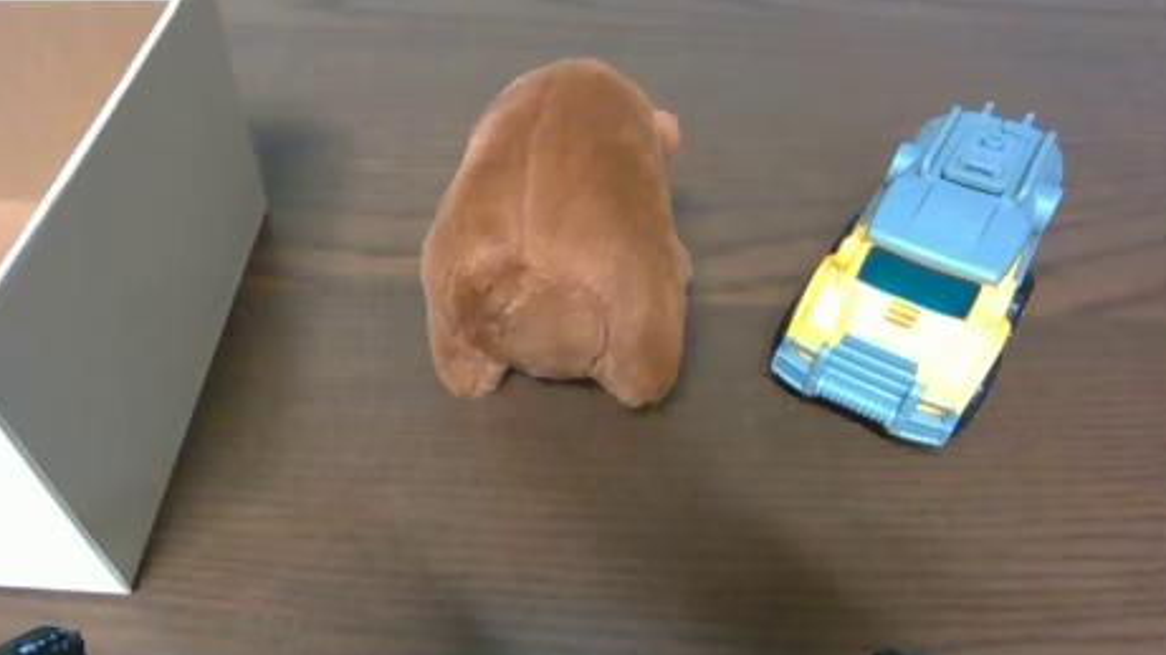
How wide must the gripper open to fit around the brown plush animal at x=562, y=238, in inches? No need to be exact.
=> 3
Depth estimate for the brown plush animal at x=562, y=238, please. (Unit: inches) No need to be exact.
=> 9
